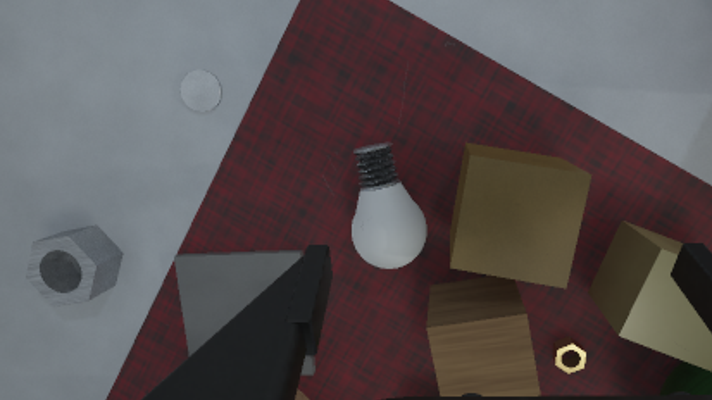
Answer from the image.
1. What move in the plane at right angles to the fingers makes the tool tip face the nut at <569, 362> head-on (cm)?
Move 4.7 cm right and 9.5 cm down to align with the nut at <569, 362>.
2. Please say distance from gripper finger tip until the nut at <61, 268>. I need it in cm.
I estimate 21.9 cm.
3. Would a move to the left bring the gripper in line with the bulb? Write 1 for yes and 0 for no.
1
